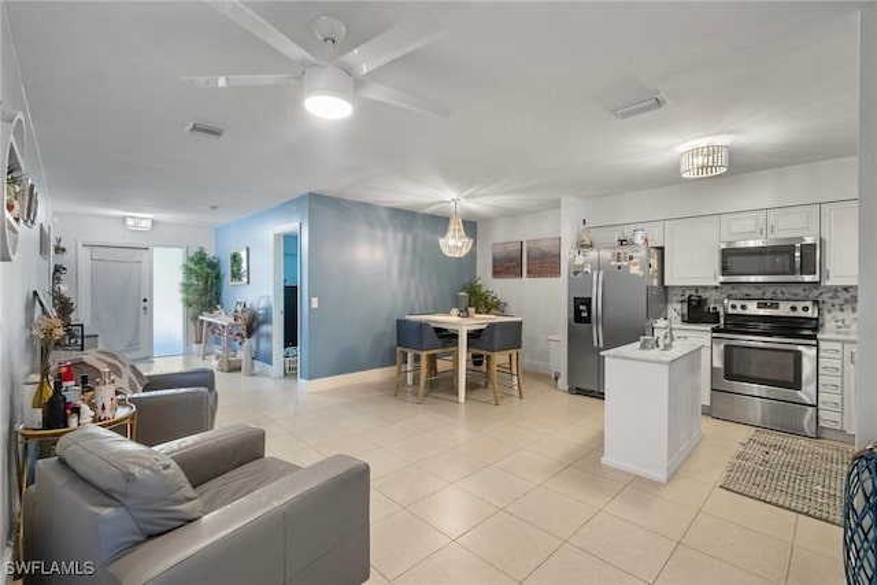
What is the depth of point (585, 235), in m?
4.887
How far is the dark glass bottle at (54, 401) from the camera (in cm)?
196.2
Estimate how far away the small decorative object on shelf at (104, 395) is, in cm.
212.9
